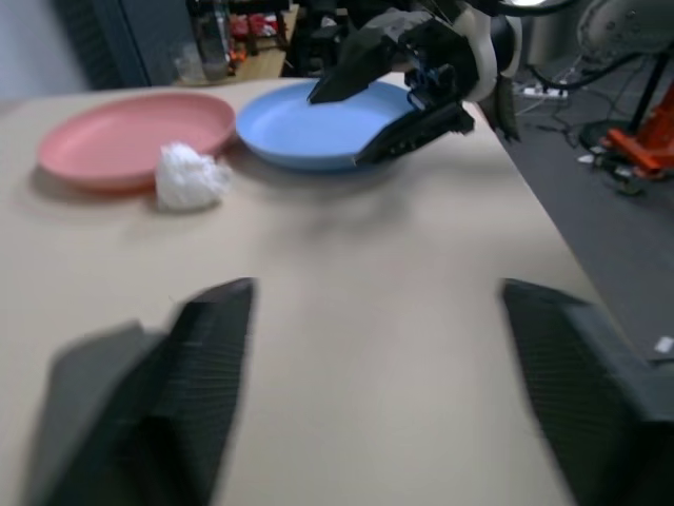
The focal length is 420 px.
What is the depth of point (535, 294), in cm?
9.0
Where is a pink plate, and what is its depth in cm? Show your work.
Position in the image: (103, 150)
Edge pixels: (40, 162), (234, 125)
Apparent span = √((234 - 40)² + (162 - 125)²) = 197 px
Physical span ≈ 18.7 cm
Distance = focal length · physical span / apparent span = 420 · 18.7 / 197 = 39.9 cm
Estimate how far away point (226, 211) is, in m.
0.36
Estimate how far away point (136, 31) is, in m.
1.03
